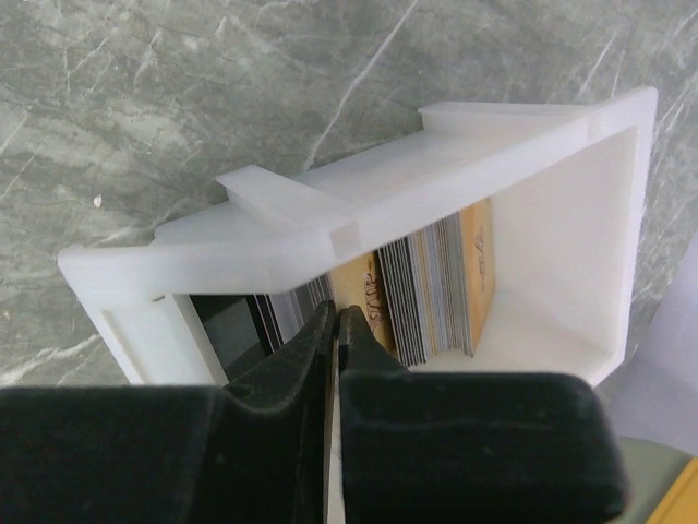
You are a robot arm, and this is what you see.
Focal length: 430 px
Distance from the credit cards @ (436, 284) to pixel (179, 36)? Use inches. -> About 5.1 inches
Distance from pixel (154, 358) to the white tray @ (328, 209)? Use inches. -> About 2.7 inches
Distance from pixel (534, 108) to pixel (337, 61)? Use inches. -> About 2.9 inches
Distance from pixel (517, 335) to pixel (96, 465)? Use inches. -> About 8.0 inches
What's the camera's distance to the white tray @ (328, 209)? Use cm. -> About 9.9 centimeters
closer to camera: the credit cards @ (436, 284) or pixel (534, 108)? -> Pixel (534, 108)
